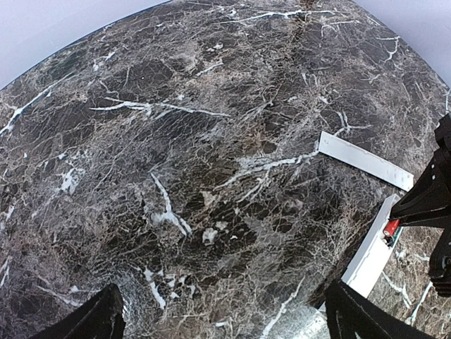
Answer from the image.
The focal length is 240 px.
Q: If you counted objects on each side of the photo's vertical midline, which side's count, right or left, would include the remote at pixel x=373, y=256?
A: right
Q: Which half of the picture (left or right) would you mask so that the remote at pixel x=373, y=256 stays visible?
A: left
